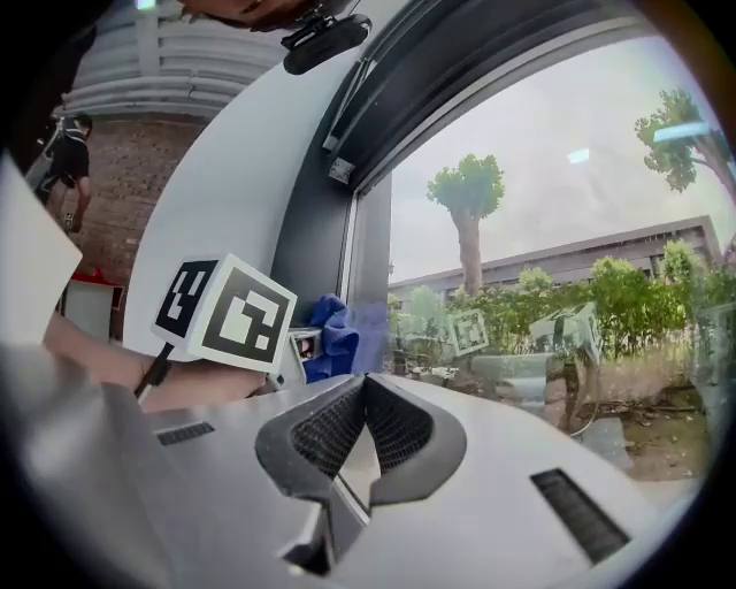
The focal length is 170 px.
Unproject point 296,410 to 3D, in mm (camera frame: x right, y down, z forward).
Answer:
(-31, 51, 62)

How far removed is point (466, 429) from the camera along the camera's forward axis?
48 millimetres

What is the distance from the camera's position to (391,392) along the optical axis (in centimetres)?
8.1

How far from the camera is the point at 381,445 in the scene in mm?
83

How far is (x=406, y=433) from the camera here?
0.068m

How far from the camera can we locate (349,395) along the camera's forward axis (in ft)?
0.280

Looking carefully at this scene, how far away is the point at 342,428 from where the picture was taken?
0.078 m

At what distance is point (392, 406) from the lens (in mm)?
79

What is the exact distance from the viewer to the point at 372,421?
93 mm

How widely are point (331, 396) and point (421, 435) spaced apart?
0.045 m

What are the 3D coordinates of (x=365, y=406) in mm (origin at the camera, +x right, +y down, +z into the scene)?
(-3, 74, 98)
